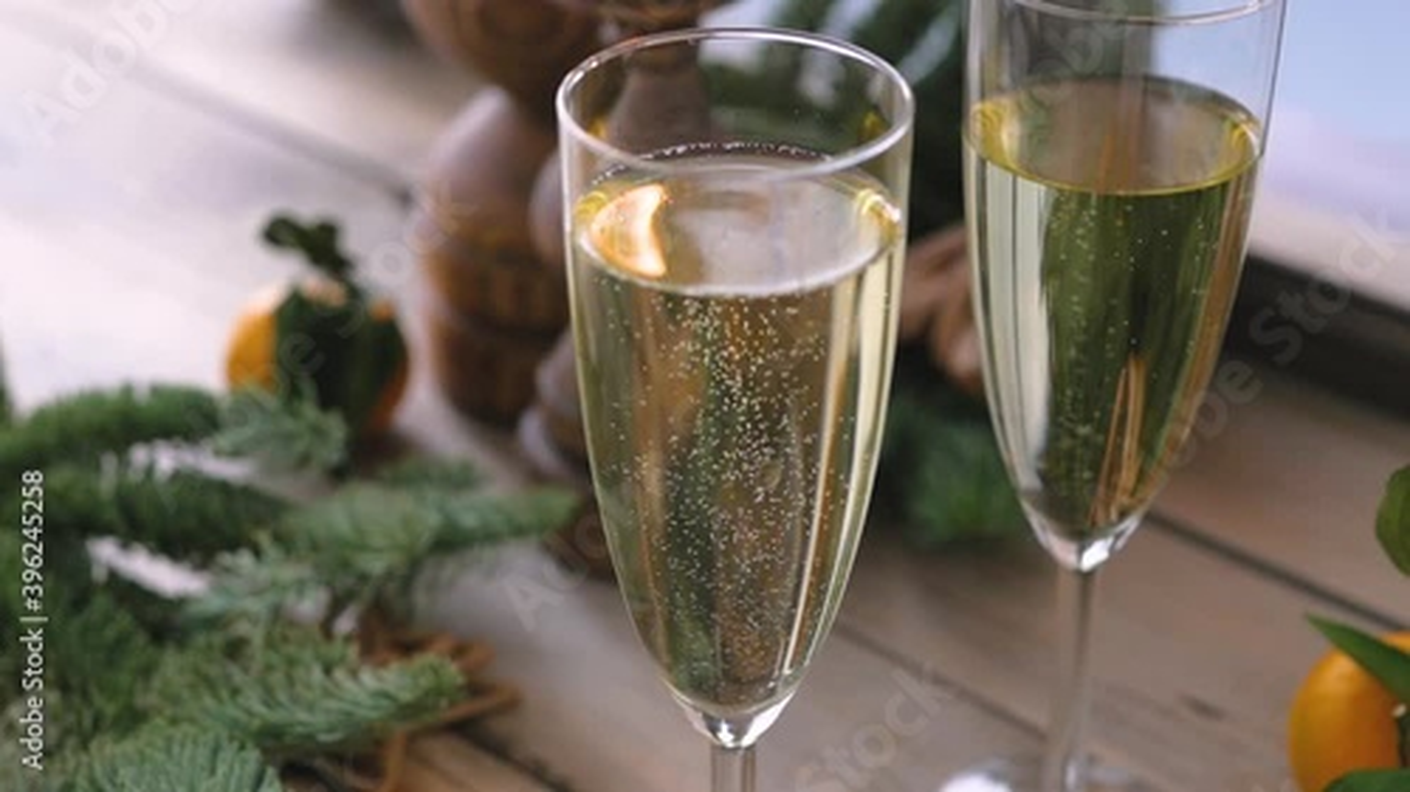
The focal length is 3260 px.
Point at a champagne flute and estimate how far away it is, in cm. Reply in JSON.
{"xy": [734, 345], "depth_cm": 58.6}
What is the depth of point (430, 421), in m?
0.866
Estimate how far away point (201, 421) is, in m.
0.803
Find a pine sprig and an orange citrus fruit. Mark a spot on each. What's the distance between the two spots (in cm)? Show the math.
Pine sprig: pixel (370, 548), depth ≈ 76.6 cm
Orange citrus fruit: pixel (266, 342), depth ≈ 83.8 cm
Offset across the image ≈ 6.0 cm
Depth offset = 83.8 - 76.6 = 7.2 cm
Distance = √(offset across the image² + depth offset²) = √(6.0² + 7.2²) = 9.4 cm
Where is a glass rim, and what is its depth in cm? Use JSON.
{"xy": [740, 35], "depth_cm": 62.5}
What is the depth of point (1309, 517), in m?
0.799
